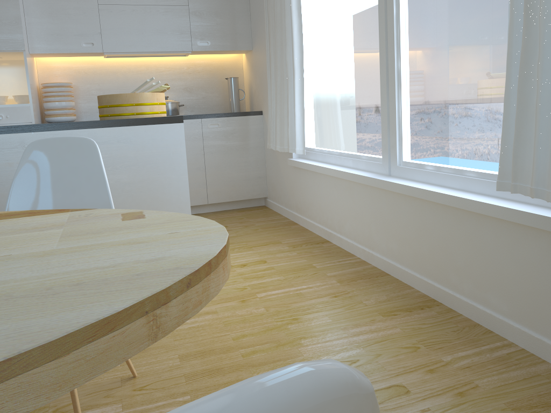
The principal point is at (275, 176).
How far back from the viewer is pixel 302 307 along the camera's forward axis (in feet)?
7.55

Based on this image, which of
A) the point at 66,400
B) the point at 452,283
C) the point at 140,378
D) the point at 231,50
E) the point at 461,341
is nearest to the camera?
the point at 66,400

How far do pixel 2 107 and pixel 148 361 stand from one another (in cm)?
297

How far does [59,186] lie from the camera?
1.71m

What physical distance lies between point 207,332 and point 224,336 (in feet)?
0.31

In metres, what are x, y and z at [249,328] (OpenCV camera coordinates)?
(-0.12, 0.67, 2.11)

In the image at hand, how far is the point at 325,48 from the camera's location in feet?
11.1

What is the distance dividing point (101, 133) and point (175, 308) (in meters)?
2.02

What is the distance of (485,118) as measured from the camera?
202 cm

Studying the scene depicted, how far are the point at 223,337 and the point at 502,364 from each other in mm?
1088

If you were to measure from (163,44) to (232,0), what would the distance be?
80cm

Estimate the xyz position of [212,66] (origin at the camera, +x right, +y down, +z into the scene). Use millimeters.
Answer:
(-658, -1156, 4998)

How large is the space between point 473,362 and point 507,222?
54 cm

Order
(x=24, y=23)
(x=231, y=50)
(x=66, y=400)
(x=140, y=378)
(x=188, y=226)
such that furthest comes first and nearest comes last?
(x=231, y=50) > (x=24, y=23) > (x=140, y=378) > (x=66, y=400) > (x=188, y=226)

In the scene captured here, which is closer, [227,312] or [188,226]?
[188,226]

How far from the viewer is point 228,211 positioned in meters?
4.62

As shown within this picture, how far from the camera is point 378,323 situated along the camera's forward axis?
2087mm

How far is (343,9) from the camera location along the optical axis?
309 cm

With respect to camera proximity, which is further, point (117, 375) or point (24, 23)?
point (24, 23)

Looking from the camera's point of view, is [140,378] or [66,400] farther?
[140,378]

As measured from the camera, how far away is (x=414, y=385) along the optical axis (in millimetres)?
1617

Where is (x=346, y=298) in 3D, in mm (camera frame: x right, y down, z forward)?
(353, 610, 2377)

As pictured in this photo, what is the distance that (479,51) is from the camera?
2008 millimetres
